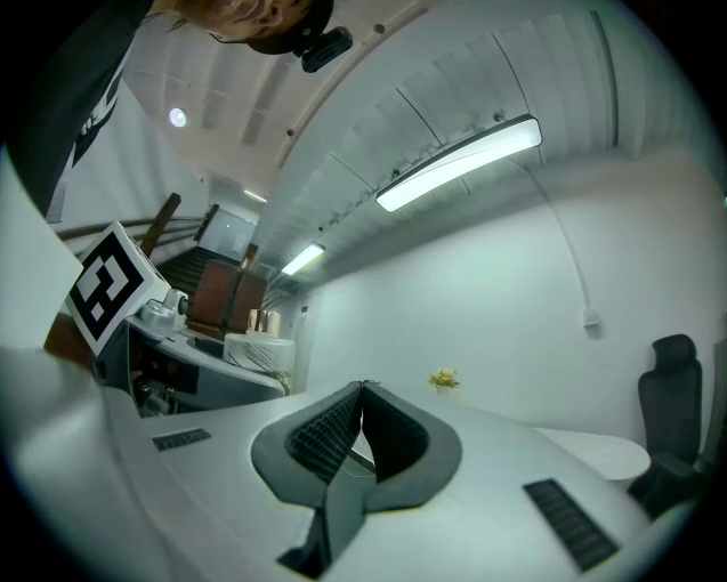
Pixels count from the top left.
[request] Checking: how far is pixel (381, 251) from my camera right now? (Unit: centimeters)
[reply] 204.1 cm
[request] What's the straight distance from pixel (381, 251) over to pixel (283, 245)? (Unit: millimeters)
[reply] 1573 mm
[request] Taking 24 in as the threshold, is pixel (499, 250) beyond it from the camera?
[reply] yes
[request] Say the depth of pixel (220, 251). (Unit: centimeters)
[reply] 323.8 cm
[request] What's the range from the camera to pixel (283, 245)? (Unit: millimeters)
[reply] 2527 mm
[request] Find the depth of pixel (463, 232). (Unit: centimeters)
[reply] 131.1 cm
